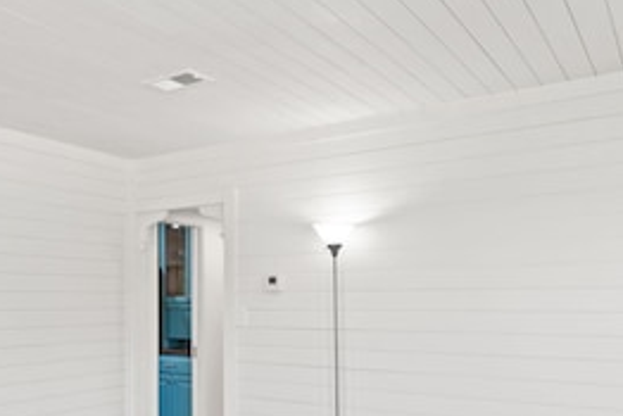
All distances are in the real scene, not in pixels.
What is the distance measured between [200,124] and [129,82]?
946 millimetres

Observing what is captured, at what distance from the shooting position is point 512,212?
412 cm

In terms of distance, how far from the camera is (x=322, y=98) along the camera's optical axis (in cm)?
411

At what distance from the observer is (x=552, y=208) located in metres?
4.02

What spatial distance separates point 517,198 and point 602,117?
1.86 ft

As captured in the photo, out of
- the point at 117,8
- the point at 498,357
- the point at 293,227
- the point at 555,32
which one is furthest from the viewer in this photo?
the point at 293,227

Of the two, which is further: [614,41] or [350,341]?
[350,341]

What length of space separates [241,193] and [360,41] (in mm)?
1954

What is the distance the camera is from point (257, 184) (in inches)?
194

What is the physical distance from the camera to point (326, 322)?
14.9ft

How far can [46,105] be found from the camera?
13.0 feet

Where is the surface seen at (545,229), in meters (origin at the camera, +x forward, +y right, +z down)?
(4.03, 1.25, 0.15)

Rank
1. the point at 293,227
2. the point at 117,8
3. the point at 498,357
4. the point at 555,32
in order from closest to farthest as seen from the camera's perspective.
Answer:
the point at 117,8, the point at 555,32, the point at 498,357, the point at 293,227

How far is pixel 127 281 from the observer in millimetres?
5313

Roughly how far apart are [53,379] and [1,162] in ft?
5.16

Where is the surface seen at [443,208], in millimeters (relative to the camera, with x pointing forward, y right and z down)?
(4309, 757, 29)

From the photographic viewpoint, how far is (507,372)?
157 inches

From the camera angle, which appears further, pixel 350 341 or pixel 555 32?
pixel 350 341

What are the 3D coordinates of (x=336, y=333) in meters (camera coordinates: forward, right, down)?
(4.48, 0.14, 0.84)

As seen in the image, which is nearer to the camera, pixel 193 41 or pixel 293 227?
pixel 193 41

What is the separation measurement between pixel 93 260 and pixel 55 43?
93.7 inches

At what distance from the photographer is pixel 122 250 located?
211 inches

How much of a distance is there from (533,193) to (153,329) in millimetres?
3061
